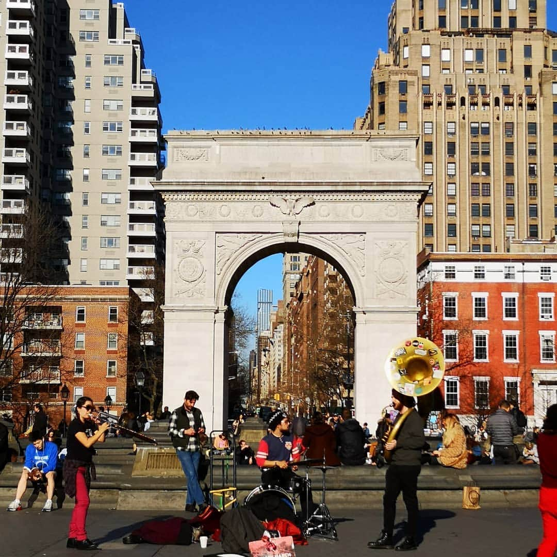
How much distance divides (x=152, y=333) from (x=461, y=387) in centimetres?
2146

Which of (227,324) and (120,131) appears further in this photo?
(120,131)

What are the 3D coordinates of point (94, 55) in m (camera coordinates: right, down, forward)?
(-15.82, -19.10, 75.00)

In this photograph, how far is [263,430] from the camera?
30.7 m

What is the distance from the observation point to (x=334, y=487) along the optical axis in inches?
669

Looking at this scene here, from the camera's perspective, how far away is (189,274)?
34.8 m

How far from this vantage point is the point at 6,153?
217 feet

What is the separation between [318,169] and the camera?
3519 cm

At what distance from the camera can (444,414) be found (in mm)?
18016

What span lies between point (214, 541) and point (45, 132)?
64.3 m

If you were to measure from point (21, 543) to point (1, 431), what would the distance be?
2841 mm

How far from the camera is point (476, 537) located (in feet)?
44.0

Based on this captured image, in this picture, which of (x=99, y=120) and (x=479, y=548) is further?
(x=99, y=120)

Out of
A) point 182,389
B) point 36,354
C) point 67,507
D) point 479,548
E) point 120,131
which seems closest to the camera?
point 479,548

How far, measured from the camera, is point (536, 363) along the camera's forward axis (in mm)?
58031

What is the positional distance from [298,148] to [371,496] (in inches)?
822

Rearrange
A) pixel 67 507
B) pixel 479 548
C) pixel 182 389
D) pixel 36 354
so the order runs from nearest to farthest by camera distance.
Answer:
1. pixel 479 548
2. pixel 67 507
3. pixel 182 389
4. pixel 36 354

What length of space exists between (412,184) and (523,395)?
2812 cm

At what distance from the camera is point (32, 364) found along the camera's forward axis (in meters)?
49.5

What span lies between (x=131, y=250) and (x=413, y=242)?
137ft

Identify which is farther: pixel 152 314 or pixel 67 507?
pixel 152 314

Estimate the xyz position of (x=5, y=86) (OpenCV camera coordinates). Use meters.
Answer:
(-20.93, -14.69, 67.00)

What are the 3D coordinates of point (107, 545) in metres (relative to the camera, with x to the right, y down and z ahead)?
(-2.43, 3.80, 12.41)
